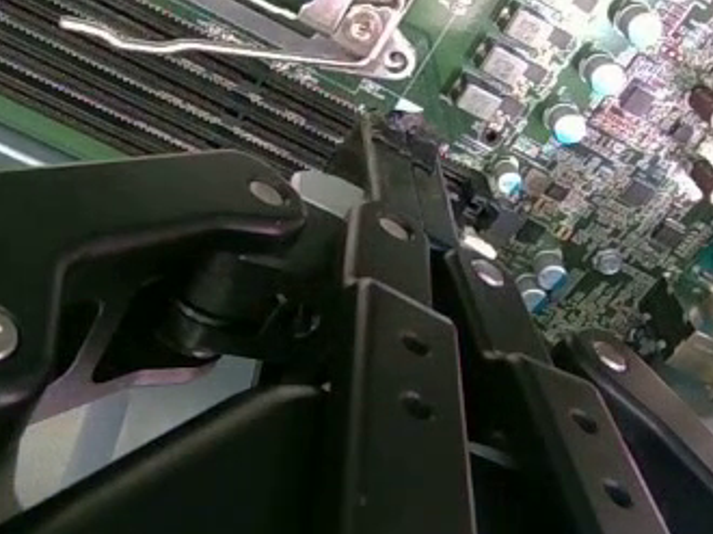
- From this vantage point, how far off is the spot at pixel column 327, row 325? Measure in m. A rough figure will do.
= 0.10
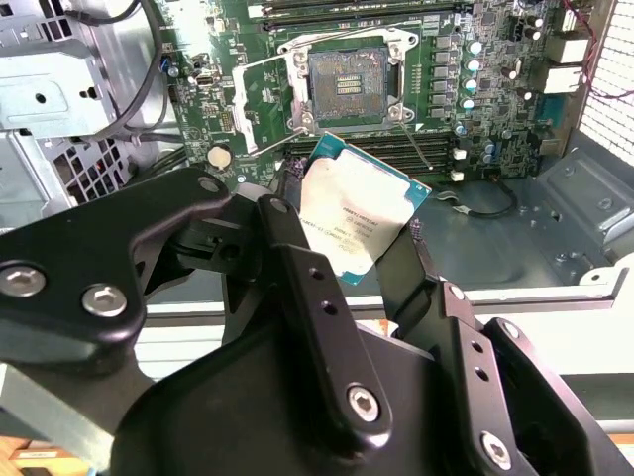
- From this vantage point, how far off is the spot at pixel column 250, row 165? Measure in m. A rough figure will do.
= 0.35
